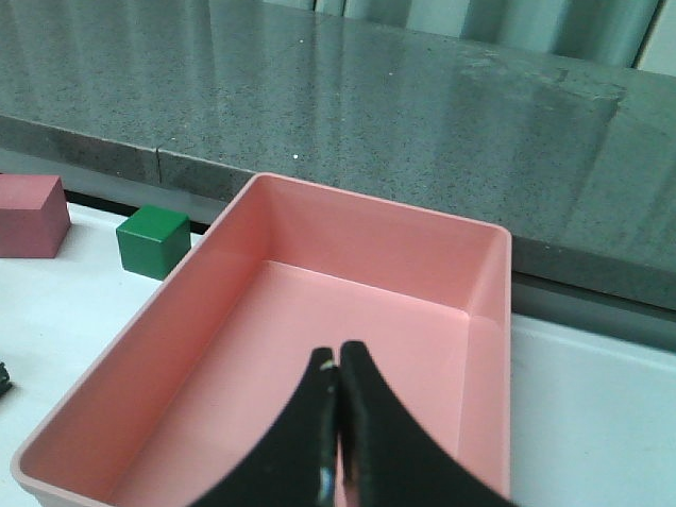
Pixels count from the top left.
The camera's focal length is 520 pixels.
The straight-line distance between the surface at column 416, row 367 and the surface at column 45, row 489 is 29 cm.
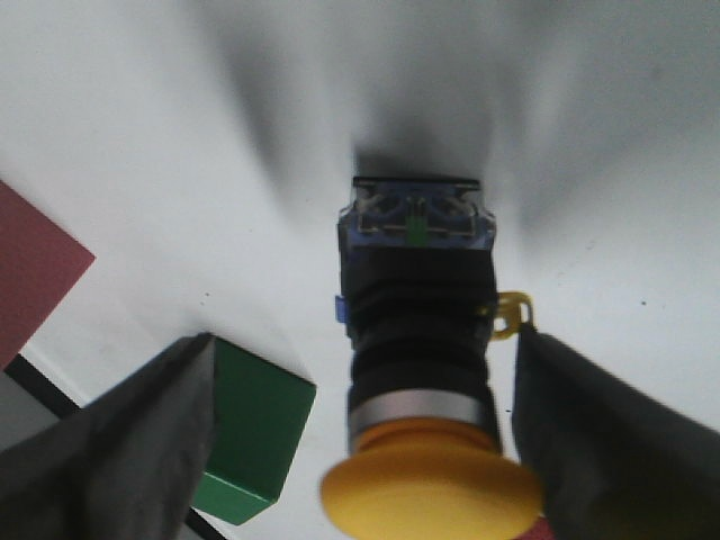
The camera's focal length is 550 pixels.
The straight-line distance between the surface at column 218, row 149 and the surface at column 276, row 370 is 11 cm.
